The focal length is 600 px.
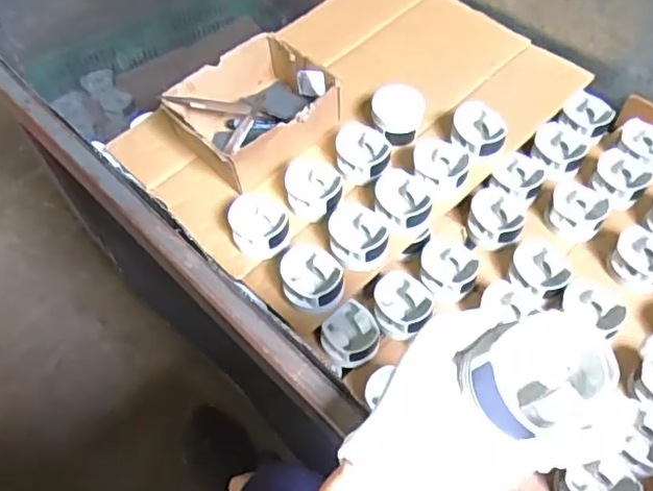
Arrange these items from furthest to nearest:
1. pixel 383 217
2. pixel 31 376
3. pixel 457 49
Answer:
pixel 31 376, pixel 457 49, pixel 383 217

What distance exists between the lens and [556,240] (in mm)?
829

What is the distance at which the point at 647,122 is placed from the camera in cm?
90.8

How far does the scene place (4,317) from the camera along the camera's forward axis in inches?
46.33

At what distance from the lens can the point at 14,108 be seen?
575 millimetres

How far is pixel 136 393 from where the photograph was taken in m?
1.105

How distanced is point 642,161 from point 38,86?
1286mm

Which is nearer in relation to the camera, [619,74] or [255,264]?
[255,264]

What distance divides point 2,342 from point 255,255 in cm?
65.5

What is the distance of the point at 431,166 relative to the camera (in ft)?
2.711

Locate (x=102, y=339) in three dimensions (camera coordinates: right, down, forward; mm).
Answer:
(-429, 180, 1155)

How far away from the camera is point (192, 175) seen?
34.78 inches

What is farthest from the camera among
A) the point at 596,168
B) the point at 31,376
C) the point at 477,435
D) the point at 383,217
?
the point at 31,376

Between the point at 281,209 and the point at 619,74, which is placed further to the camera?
the point at 619,74

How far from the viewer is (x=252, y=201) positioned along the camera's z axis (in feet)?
2.698

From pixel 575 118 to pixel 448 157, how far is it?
248 mm

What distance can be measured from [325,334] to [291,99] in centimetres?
35.7

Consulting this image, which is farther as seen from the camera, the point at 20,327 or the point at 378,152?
the point at 20,327

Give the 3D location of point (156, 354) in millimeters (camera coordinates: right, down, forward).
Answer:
(-321, 208, 1141)

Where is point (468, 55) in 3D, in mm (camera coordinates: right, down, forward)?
(234, -312, 989)

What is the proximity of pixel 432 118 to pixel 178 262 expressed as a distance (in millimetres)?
599

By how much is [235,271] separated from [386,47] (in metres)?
0.483

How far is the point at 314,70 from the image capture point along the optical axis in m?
0.851
